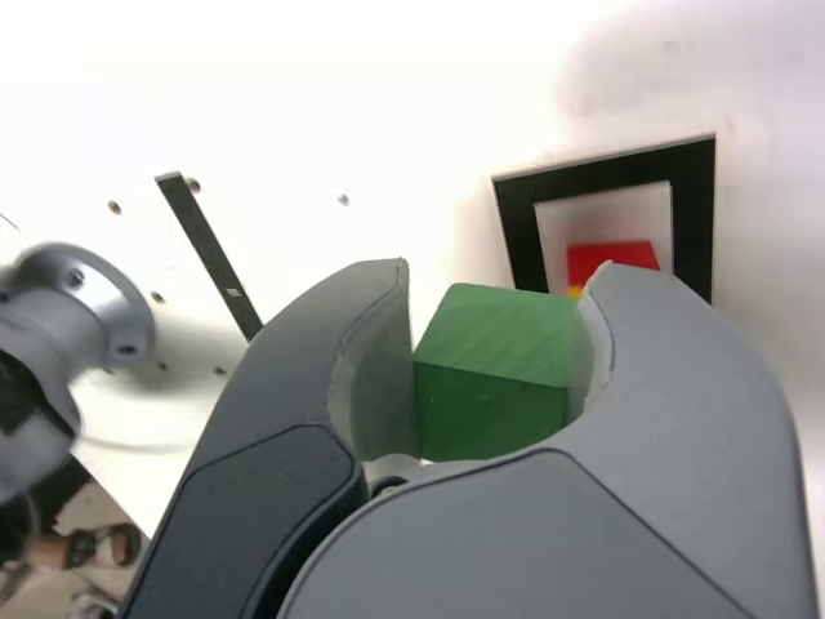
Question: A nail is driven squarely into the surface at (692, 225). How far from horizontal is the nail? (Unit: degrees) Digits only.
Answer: 89

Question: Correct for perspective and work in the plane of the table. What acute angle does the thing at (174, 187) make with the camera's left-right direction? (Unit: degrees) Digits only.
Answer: 72

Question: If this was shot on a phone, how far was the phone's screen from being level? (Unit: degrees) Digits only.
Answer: 37

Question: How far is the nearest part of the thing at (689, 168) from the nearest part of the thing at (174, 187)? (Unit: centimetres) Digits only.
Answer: 17

